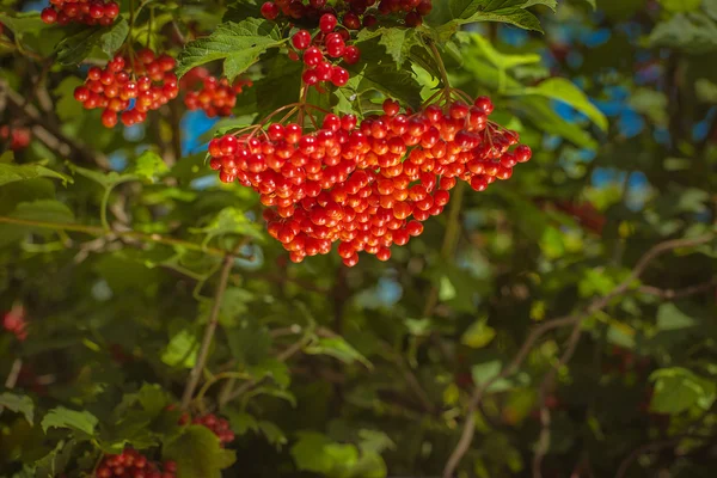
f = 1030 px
What's the distance to the blurred leaf seen at (231, 47) from the camera position in cm? Say it as you would aloud.
Answer: forty-six centimetres
What is the real-world size of the berry bunch on branch seen at (365, 171) at its longest in cm? Say it as you would aloud.
Answer: fourteen centimetres
need distance the blurred leaf seen at (231, 47) to the berry bunch on branch seen at (365, 171)
Give it in cm. Say it as you would aloud.
Answer: eight centimetres
